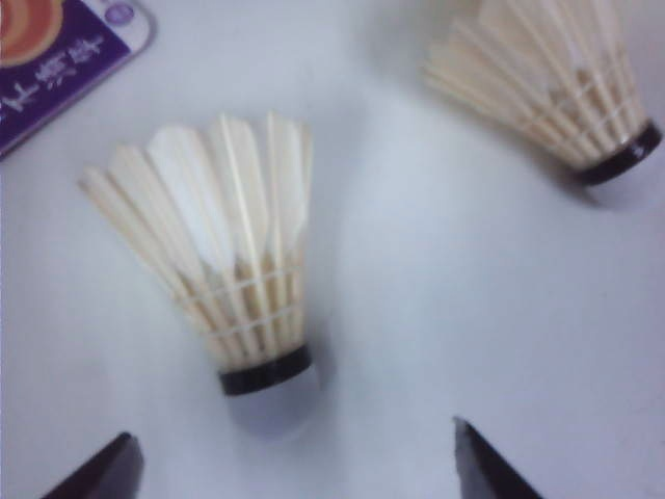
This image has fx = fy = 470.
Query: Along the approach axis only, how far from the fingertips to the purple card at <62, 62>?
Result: About 116 millimetres.
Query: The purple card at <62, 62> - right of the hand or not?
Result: Nope.
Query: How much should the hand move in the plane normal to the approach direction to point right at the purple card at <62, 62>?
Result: 92 millimetres left and 56 millimetres up.
